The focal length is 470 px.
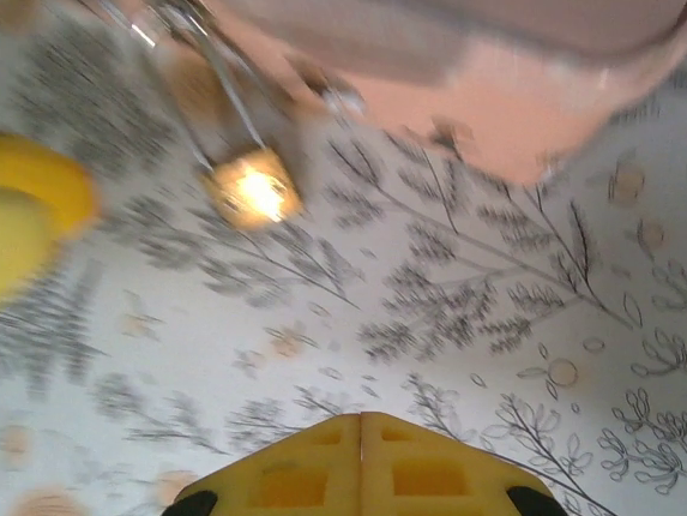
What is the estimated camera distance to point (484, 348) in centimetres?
15.9

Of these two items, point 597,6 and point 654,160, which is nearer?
point 597,6

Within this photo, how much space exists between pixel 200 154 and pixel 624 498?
0.631 feet

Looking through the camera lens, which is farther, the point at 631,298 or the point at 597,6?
the point at 631,298

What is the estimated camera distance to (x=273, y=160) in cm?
15.7

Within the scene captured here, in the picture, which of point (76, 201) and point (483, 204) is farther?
point (483, 204)

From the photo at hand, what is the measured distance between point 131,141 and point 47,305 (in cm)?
7.6

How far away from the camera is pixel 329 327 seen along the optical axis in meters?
0.171

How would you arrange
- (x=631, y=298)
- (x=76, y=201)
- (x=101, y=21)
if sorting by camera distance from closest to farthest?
(x=76, y=201) → (x=631, y=298) → (x=101, y=21)

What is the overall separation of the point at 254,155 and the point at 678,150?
0.468 feet

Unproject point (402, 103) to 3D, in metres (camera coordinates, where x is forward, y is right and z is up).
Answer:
(0.136, 0.017, 0.045)

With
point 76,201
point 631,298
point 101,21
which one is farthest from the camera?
point 101,21

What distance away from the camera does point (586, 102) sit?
0.285 ft

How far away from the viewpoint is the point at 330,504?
6.1cm

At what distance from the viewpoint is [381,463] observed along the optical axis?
0.230 ft

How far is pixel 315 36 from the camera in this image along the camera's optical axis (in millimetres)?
116

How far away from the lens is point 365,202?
6.81 inches

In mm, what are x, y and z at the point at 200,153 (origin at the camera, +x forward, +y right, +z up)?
(187, -56, 42)

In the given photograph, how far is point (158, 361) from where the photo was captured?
182mm

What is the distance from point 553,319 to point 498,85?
0.090 m

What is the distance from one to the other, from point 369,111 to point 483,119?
0.153 ft

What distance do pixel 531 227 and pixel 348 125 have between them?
3.02 inches

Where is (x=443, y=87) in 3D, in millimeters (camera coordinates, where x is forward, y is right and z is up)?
(112, 24, 41)
